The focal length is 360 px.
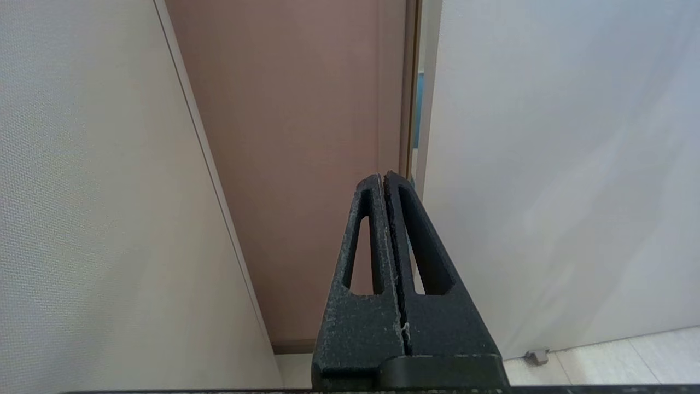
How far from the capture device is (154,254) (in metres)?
0.339

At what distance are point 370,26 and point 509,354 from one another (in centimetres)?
81.8

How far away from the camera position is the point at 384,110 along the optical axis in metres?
0.555

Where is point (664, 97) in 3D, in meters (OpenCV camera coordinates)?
(0.423, -0.138, 0.479)

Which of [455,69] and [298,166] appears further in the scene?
[298,166]

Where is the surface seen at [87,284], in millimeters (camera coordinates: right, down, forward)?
(-185, 59, 248)

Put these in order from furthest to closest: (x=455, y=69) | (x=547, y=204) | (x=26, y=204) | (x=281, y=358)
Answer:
(x=281, y=358), (x=547, y=204), (x=455, y=69), (x=26, y=204)

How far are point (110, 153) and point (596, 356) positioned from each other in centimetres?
103.1

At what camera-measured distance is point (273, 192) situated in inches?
25.97

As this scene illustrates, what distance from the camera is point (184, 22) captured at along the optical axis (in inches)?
19.26

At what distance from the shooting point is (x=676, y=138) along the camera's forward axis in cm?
52.0

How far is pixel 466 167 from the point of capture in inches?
20.80

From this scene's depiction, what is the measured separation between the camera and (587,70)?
45.0cm

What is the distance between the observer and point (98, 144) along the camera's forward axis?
27.2cm

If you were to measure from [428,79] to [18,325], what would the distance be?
44.2 cm

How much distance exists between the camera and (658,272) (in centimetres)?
71.4

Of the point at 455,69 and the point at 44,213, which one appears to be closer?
the point at 44,213

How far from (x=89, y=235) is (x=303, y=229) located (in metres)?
0.465

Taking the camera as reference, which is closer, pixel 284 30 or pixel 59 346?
pixel 59 346

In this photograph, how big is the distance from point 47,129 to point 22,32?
57mm

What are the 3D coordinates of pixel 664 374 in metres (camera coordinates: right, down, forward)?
(0.706, 0.394, 0.799)

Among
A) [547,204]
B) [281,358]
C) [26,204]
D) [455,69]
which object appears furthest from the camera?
[281,358]

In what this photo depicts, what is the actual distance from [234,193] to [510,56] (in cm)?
49.8
